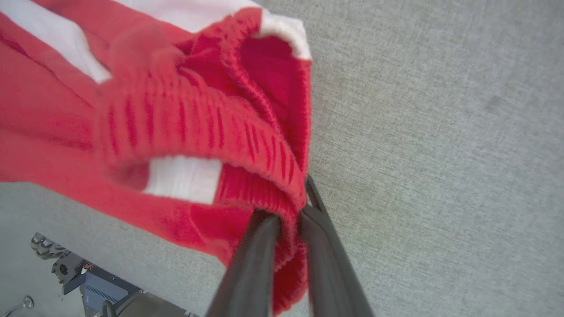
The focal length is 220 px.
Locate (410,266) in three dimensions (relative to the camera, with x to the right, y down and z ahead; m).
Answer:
(0.071, 0.061, 0.121)

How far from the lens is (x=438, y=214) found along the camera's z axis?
114 millimetres

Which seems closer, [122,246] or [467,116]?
[467,116]

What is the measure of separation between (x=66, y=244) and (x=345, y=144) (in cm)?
22.4

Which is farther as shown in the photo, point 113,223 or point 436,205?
point 113,223

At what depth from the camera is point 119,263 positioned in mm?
161

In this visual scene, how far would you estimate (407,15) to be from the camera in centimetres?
10.3

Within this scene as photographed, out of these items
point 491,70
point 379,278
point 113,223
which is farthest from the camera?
point 113,223

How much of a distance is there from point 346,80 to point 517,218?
0.116 m

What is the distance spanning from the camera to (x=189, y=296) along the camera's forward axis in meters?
0.157

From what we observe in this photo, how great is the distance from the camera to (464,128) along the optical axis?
10.7 cm

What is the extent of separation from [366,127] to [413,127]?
23 millimetres

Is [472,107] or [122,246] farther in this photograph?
[122,246]

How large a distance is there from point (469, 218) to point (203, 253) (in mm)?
159

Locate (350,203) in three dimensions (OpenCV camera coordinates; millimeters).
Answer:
(37, 25, 120)

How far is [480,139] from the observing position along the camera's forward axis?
0.349 feet

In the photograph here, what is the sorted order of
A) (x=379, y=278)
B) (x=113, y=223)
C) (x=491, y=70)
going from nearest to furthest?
(x=491, y=70) → (x=379, y=278) → (x=113, y=223)

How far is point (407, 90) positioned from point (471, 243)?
0.089m

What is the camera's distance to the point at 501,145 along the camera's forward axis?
10.6 centimetres

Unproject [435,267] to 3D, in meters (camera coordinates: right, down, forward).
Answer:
(0.085, 0.062, 0.120)

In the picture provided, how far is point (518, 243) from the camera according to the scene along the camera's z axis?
0.369ft

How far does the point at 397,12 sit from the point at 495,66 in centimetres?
5.4

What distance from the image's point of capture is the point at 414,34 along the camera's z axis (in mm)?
104
